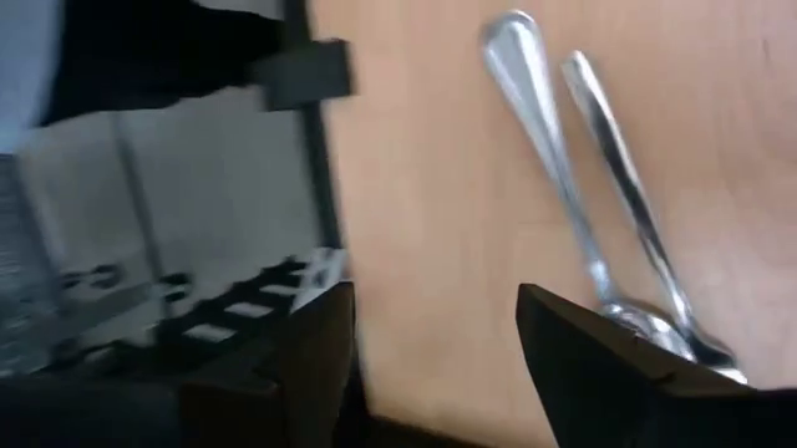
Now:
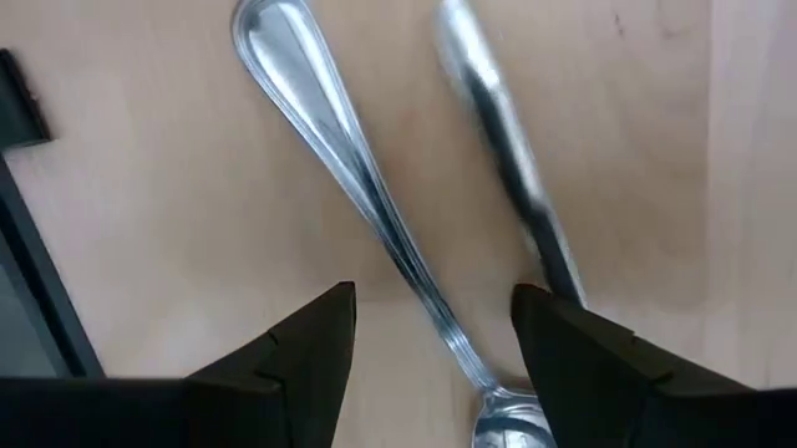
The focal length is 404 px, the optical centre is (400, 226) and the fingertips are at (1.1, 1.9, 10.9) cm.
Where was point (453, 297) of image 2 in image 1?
[596, 230]
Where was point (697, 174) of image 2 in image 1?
out of view
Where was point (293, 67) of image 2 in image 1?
[515, 65]
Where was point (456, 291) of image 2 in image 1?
[599, 225]
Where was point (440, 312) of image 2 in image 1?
[584, 238]
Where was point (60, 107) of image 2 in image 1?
[366, 76]
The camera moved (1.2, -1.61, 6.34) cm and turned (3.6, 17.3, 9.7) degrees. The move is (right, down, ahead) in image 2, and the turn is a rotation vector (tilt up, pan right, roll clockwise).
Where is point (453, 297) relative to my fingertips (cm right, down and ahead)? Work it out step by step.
In image 1: (596, 230)
Lens distortion: small
Without the rotation = (596, 230) rotated by (-3.6, -17.3, -9.7) degrees = (462, 234)
Disparity in y = 234 - 297 = -63 px
Pixels from centre = 234 - 226 = 8 px
Depth = (focal length × move down - pixels from centre × move ahead) / disparity = (404 × (-1.61) - 8 × 6.34) / (-63) = (-650.44 - 50.72) / (-63) = -701.16 / (-63) = 11.1 cm
Right of the camera = (x - centre x) × depth / focal length = (453 - 400) × 11.1 / 404 = 1.5 cm
Down from the camera = (y - centre y) × depth / focal length = (297 - 226) × 11.1 / 404 = 2.0 cm
From the fingertips = (right, down, depth) - fingertips = (1.5, 2.0, 11.1) - (1.1, 1.9, 10.9) = (0.4, 0.1, 0.2) cm
Would closing now pinch that exact spot? yes
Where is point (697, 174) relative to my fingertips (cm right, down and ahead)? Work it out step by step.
In image 1: out of view, so can't triangulate
Depth by eye ≈ 9.0 cm
Right of the camera = (x - centre x) × depth / focal length = (697 - 400) × 9.0 / 404 = 6.6 cm
Down from the camera = (y - centre y) × depth / focal length = (174 - 226) × 9.0 / 404 = -1.2 cm
From the fingertips = (right, down, depth) - fingertips = (6.6, -1.2, 9.0) - (1.1, 1.9, 10.9) = (5.5, -3.1, -1.9) cm
Would closing now pinch that exact spot? no
